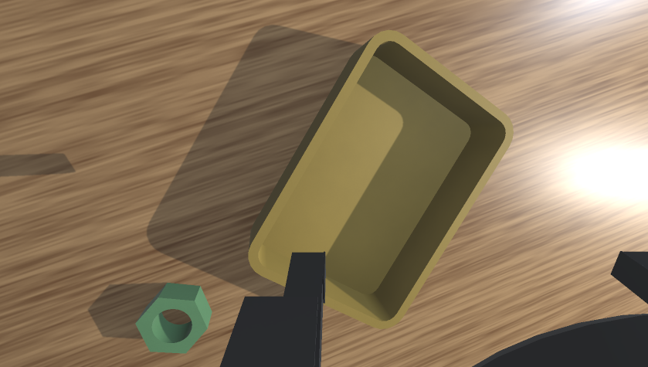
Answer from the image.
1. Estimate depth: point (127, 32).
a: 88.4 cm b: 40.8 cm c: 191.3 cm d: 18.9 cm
d
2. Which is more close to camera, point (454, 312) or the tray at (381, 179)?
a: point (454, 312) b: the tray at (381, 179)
b
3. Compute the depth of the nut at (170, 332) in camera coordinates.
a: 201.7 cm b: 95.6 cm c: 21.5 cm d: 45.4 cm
c
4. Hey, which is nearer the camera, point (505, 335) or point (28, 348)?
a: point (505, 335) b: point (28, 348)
b
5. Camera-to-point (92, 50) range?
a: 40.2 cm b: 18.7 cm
b
